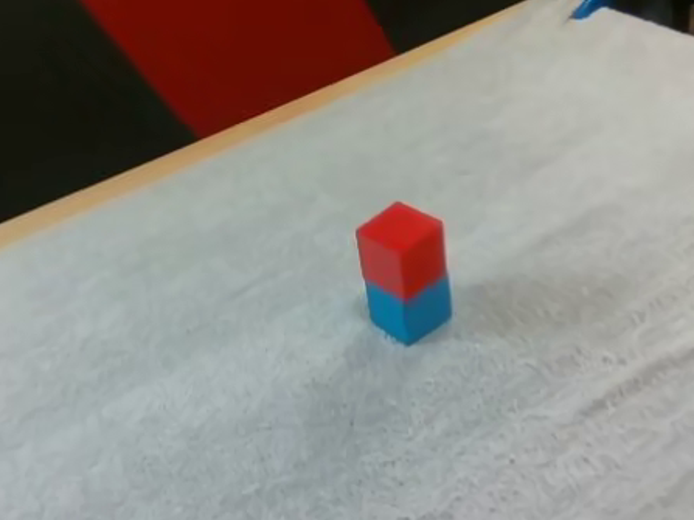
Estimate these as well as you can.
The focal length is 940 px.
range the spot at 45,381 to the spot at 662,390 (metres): 0.40
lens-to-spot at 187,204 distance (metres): 0.80
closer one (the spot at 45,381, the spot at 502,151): spot at 45,381
